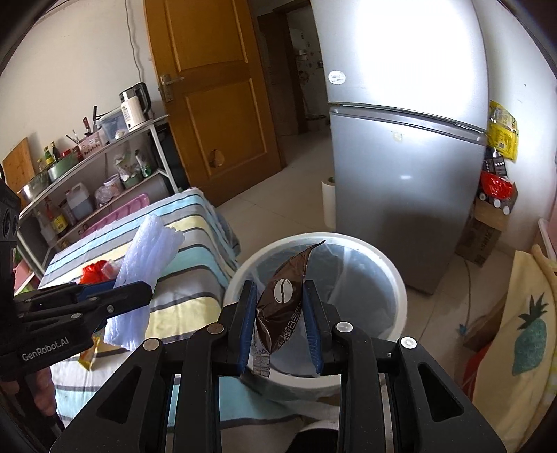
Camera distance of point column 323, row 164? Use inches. 70.1 in
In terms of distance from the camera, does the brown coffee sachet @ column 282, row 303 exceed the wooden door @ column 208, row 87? no
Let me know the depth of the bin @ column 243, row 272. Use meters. 0.316 m
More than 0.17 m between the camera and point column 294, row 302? no
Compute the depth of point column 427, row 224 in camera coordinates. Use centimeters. 52.0 cm
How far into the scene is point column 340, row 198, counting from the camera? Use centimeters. 75.6 cm
